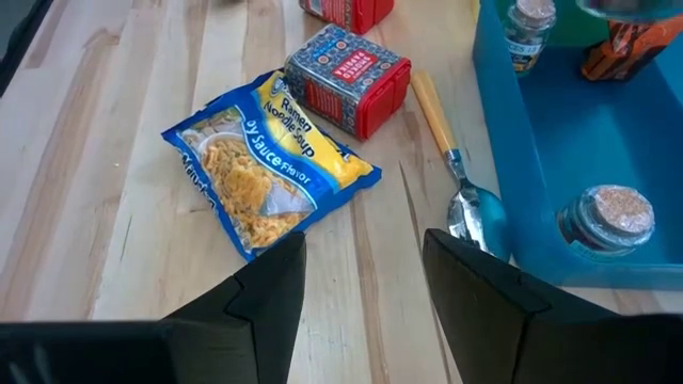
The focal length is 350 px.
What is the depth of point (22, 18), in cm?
39.0
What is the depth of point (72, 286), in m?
0.24
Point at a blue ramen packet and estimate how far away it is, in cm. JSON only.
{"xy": [275, 175], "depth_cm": 23.6}
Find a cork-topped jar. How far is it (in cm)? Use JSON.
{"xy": [605, 222], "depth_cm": 18.5}
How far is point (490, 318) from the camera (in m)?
0.07
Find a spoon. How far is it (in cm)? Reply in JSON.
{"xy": [477, 223], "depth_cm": 24.3}
